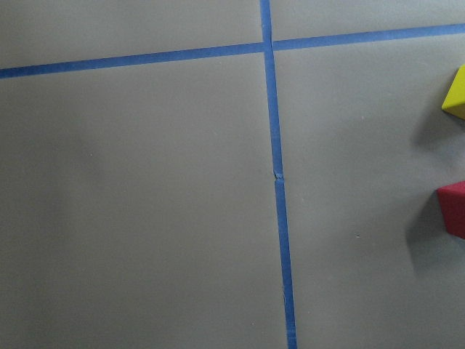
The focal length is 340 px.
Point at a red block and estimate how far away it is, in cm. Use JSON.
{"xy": [451, 195], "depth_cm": 32.1}
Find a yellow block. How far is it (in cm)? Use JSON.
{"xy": [454, 103], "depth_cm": 32.0}
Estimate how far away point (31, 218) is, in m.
0.361
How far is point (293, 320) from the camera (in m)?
0.360
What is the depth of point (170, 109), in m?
0.350
